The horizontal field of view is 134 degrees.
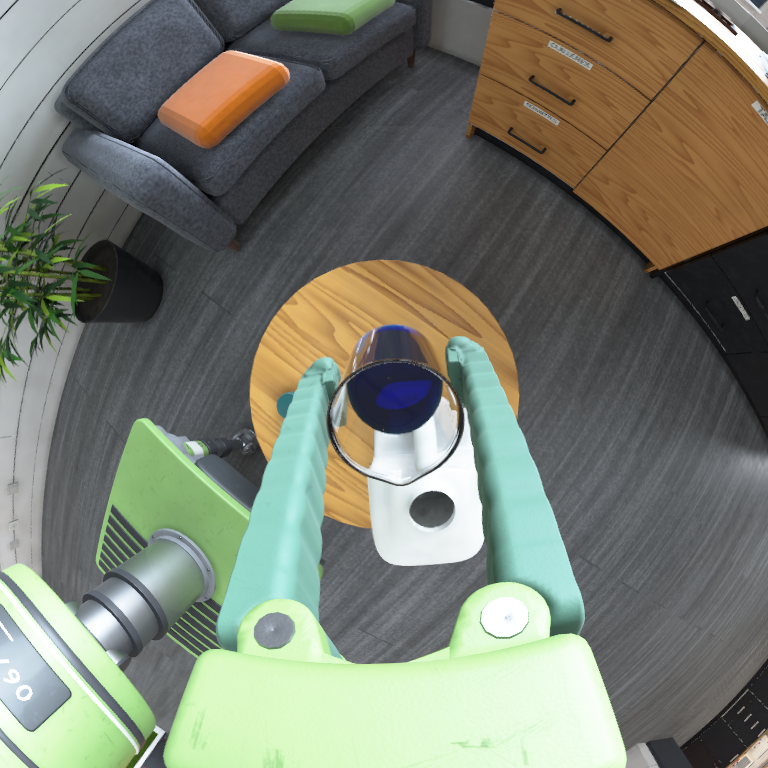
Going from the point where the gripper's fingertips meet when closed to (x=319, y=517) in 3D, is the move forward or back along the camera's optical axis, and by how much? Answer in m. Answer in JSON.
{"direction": "back", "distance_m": 0.115}

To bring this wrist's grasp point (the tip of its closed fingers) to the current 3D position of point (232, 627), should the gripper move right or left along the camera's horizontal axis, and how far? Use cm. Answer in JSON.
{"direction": "left", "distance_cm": 4.2}

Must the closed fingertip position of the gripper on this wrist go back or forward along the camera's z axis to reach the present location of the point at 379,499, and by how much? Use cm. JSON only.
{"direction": "forward", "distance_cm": 8.5}

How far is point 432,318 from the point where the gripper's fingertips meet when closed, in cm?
33.2

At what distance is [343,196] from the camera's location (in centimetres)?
104.1

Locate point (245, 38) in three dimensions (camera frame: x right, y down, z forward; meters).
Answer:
(-0.488, -1.217, 0.616)

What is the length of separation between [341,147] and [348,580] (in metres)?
1.652

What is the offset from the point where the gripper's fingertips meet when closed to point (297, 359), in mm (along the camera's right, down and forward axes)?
(-157, -37, 323)

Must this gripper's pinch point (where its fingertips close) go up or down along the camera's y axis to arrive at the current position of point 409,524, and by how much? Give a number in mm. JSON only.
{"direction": "down", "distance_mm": 142}

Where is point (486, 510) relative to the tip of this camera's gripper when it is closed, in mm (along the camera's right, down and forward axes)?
(24, 44, -143)

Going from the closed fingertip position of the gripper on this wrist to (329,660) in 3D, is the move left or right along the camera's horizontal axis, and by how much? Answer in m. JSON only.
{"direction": "left", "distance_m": 0.017}

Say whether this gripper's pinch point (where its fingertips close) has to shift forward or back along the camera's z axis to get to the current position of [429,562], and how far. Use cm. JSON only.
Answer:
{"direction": "forward", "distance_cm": 8.7}

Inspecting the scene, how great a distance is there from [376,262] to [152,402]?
1.129 metres

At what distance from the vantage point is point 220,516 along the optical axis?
561mm

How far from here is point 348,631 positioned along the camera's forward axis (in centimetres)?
108.9

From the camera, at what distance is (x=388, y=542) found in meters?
0.317

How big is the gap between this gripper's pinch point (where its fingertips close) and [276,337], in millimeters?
388

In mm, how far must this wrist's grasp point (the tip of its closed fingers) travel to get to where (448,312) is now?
341

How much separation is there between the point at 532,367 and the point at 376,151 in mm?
975

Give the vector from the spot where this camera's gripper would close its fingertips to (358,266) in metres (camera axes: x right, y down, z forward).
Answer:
(-0.052, -0.198, 0.312)
